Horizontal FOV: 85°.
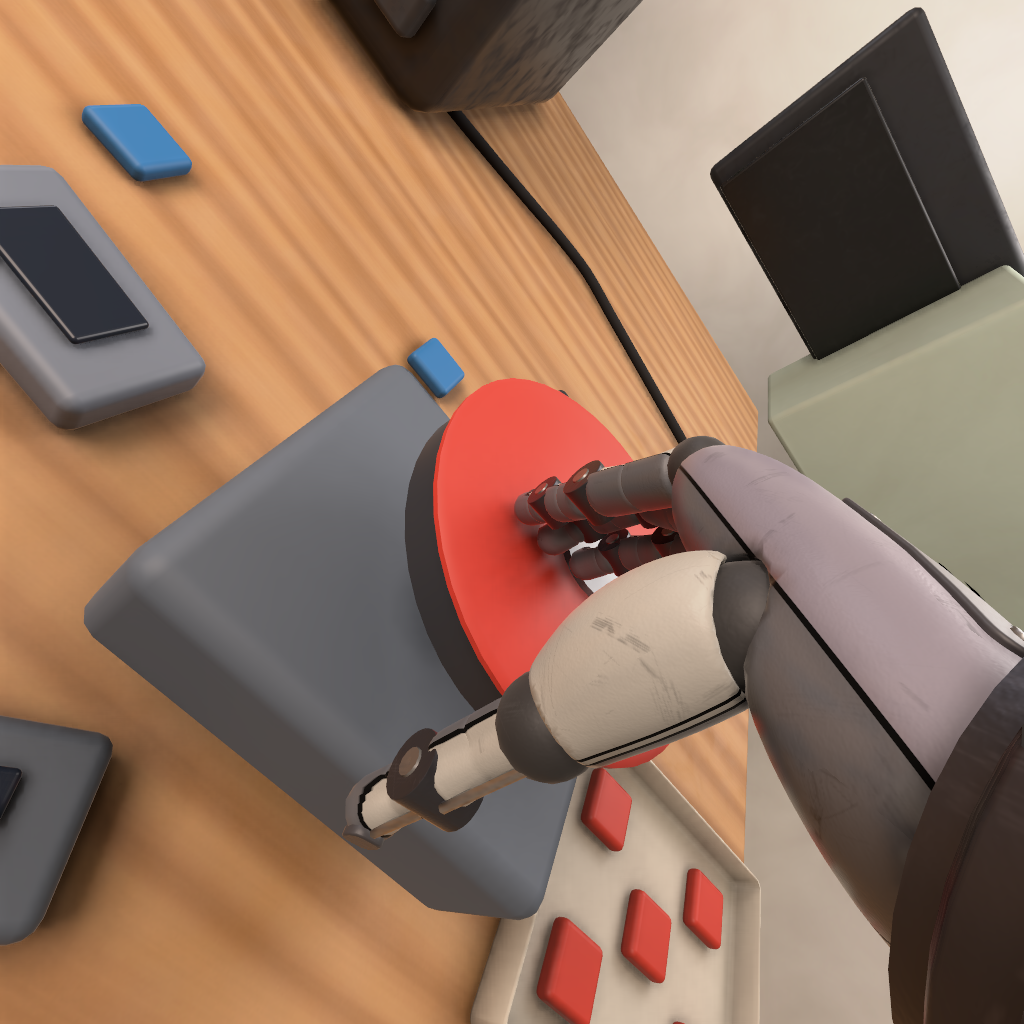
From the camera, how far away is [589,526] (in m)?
0.181

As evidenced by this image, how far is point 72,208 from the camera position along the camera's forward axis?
0.957 ft

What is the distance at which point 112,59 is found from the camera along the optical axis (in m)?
0.380

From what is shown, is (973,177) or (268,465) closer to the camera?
(268,465)

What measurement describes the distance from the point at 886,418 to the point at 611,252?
2.620ft

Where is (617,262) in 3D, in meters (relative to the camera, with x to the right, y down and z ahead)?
(0.193, -0.456, 1.012)

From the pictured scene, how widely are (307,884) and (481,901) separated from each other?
10.5cm

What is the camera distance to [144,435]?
12.01 inches

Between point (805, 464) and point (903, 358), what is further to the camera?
point (805, 464)

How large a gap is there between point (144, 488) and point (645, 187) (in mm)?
2292

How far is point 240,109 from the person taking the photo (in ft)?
1.485

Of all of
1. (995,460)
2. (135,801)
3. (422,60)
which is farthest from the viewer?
(995,460)

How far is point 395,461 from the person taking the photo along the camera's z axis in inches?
10.53

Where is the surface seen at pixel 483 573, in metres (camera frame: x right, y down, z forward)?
(-0.009, 0.019, 0.169)

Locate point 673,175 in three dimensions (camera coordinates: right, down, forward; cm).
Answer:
(59.8, -124.6, 205.2)

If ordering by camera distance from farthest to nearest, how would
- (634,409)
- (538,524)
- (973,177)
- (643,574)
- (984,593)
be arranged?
1. (984,593)
2. (973,177)
3. (634,409)
4. (538,524)
5. (643,574)

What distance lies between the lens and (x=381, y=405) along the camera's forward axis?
27.5 centimetres

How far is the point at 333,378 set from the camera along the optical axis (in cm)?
41.9

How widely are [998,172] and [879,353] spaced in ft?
3.533

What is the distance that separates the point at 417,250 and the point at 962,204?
132.1cm

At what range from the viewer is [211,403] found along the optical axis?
0.340 meters

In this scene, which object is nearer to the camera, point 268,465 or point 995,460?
point 268,465

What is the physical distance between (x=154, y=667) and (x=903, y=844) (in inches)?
9.27
